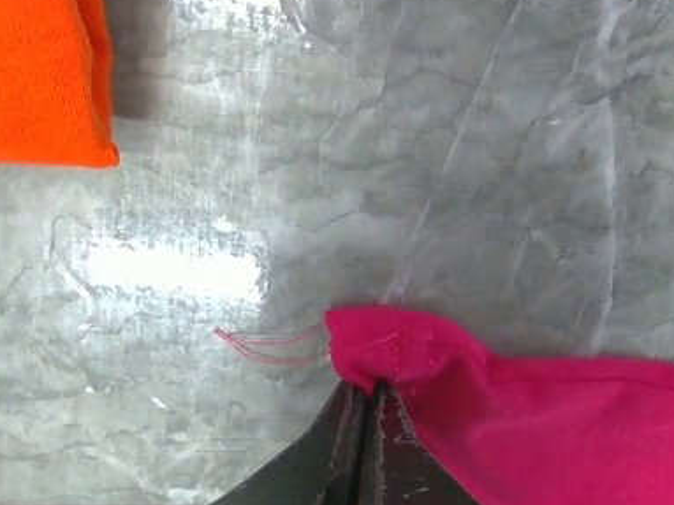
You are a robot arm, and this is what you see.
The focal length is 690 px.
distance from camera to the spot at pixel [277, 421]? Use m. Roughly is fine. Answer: It's roughly 0.15 m from the lens.
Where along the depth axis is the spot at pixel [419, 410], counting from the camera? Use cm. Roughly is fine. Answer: Roughly 15 cm from the viewpoint.
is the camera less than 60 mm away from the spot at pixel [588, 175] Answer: No.
